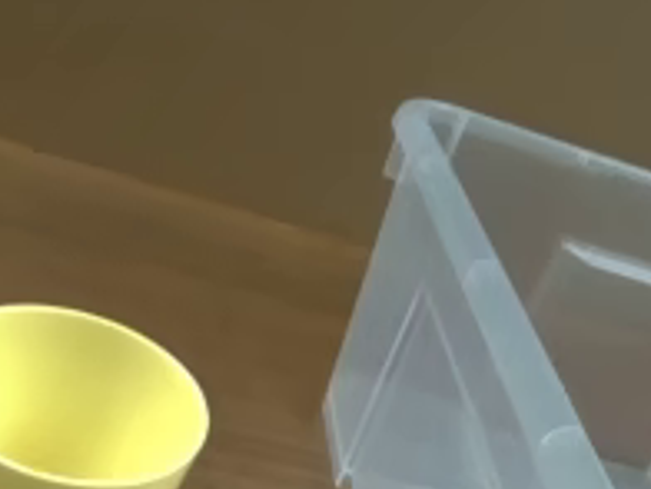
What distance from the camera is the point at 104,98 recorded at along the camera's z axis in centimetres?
59.9

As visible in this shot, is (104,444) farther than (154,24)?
No

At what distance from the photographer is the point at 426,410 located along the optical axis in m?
0.354

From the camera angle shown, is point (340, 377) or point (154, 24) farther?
point (154, 24)

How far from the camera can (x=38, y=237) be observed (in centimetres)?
51.7

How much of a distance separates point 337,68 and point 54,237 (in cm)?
18.5

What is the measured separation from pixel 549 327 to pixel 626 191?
6.7 cm

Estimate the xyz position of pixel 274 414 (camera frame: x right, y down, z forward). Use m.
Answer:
(-0.023, 0.073, 0.458)

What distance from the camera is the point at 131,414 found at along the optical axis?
31.4 centimetres

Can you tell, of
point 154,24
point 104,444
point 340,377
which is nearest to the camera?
point 104,444

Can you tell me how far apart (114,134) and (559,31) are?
25.1cm

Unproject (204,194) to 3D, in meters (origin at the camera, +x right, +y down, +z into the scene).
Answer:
(-0.072, -0.028, 0.630)

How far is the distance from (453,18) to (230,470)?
0.298 meters

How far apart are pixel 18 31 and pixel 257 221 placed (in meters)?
0.168

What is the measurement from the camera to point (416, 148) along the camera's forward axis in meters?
0.403

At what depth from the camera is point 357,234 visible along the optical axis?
65.0cm

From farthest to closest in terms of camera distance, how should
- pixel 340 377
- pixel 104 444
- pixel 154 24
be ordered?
pixel 154 24 → pixel 340 377 → pixel 104 444

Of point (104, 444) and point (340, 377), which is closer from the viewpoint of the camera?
point (104, 444)

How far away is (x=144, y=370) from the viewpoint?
1.019ft

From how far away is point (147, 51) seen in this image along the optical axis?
1.933 feet

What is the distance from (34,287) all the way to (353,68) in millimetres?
226

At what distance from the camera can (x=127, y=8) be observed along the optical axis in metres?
0.578

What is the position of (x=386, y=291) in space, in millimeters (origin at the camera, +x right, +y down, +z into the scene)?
(22, 18, 417)
